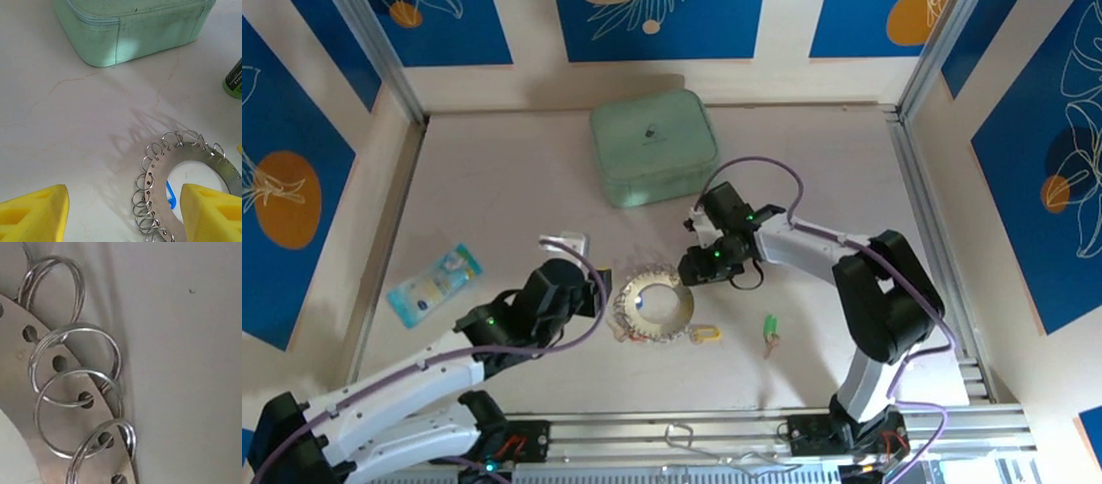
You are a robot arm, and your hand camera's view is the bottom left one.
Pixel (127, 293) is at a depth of 4.7 in.
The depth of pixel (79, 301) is 4.9 in.
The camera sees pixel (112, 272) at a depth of 4.8 in.
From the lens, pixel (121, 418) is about 4.8 in away.
